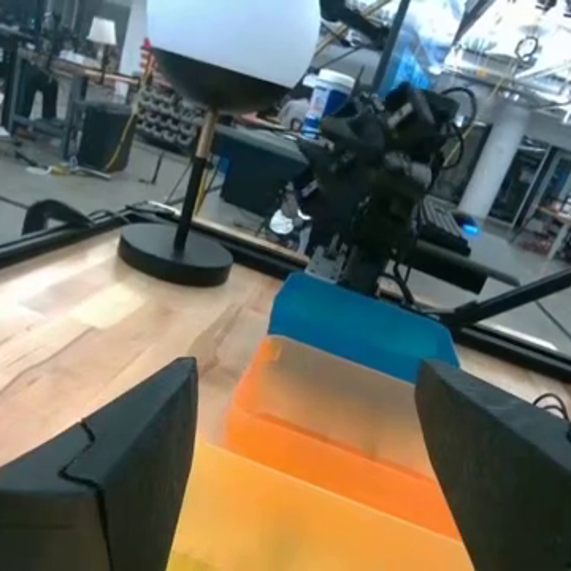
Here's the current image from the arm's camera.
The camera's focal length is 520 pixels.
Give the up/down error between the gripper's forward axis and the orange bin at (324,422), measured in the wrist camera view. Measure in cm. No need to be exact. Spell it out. Sixteen centimetres down
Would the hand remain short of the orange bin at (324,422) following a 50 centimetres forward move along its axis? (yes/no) No
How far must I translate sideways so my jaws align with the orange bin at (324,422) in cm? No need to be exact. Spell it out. Three centimetres to the right
